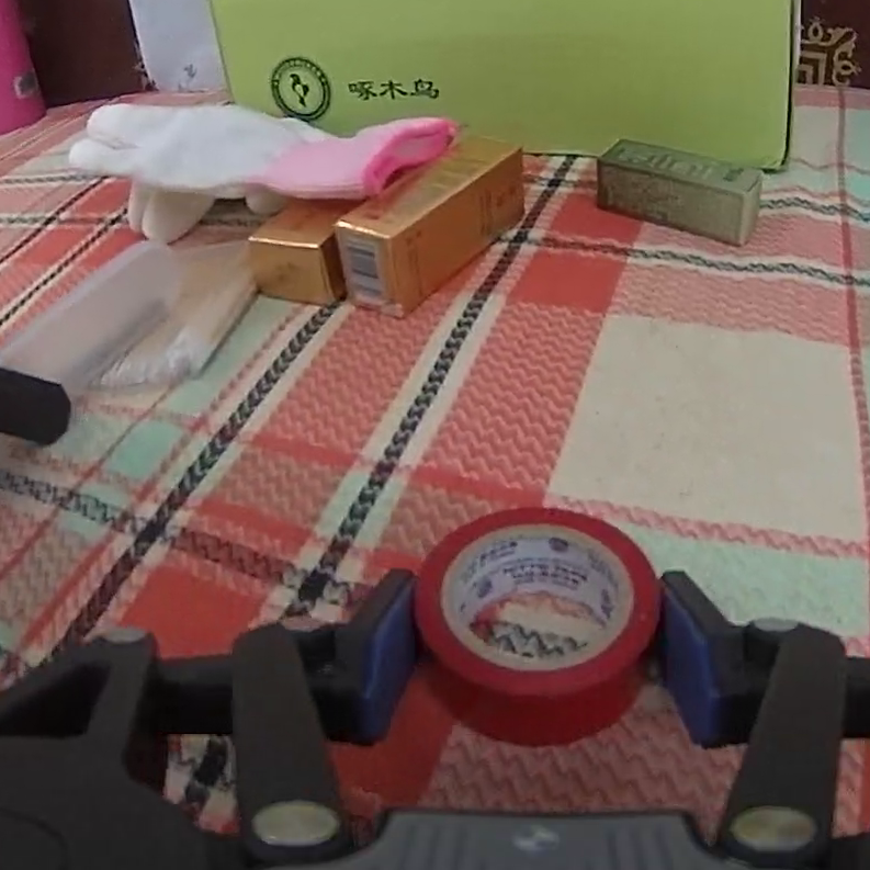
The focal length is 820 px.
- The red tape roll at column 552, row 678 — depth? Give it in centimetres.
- The camera is 12.3 centimetres from the red tape roll at column 552, row 678.
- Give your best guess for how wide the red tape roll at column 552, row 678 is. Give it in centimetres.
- Approximately 3.9 centimetres.
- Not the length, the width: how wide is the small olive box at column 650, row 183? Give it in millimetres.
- Maybe 29 millimetres.
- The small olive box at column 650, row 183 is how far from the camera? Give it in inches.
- Approximately 11.8 inches.
